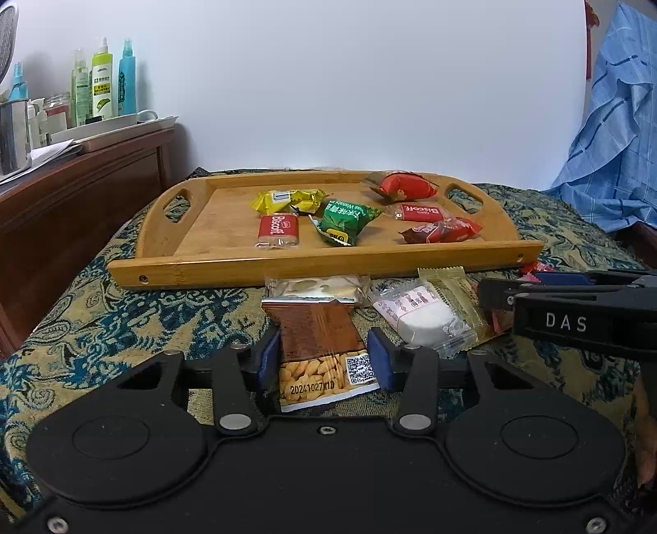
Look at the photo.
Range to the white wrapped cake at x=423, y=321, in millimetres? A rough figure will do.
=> About 168 mm.
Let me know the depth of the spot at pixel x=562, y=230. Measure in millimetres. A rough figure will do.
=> 361 mm from the camera.
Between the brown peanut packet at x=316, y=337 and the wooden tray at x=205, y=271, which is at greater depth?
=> That would be the wooden tray.
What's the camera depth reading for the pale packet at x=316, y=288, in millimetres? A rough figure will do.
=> Close to 195 mm.
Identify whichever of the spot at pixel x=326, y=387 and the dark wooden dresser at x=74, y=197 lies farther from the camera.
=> The dark wooden dresser at x=74, y=197 is the more distant one.
